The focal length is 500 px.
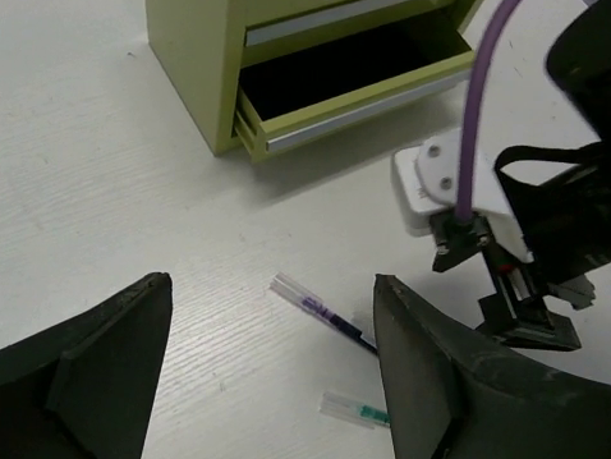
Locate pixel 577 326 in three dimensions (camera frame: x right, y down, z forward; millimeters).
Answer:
(243, 87, 455)

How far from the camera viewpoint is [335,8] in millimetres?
368

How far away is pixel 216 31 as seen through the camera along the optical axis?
0.339 metres

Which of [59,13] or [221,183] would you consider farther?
[59,13]

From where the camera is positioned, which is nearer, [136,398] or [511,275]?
[136,398]

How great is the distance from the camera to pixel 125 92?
46.5 cm

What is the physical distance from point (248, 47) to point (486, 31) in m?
0.197

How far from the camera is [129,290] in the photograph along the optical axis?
124 mm

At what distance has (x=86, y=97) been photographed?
1.488ft

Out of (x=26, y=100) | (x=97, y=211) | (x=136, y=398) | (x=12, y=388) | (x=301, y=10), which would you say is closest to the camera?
(x=12, y=388)

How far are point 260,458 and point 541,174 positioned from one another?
395 millimetres

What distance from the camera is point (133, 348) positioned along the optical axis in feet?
0.373

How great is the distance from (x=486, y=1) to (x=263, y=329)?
1.683 ft

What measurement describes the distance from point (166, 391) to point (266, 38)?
0.261 m

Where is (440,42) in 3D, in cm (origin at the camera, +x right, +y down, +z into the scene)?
(13.6, -18.9, 51.0)

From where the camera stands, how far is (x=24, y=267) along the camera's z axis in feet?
1.232

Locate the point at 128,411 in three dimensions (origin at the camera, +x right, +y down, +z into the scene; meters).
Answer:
(-0.040, 0.041, 0.110)

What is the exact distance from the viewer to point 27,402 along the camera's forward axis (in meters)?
0.069

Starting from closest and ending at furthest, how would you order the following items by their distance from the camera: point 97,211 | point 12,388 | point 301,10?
point 12,388, point 301,10, point 97,211

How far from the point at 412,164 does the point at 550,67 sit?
0.076 metres

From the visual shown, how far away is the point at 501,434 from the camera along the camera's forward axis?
59 mm

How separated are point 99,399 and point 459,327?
0.235ft
